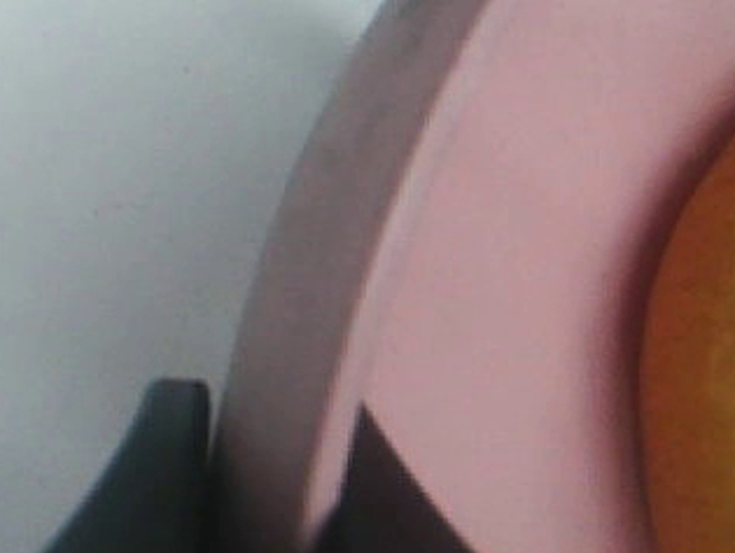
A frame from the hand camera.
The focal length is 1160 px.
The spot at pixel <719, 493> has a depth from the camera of 0.147 m.
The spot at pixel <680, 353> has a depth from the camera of 0.154 m.
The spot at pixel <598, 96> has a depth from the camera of 0.150 m.
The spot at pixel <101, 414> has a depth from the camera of 0.244 m.
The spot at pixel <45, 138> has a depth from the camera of 0.227 m.
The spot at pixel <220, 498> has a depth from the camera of 0.102 m.
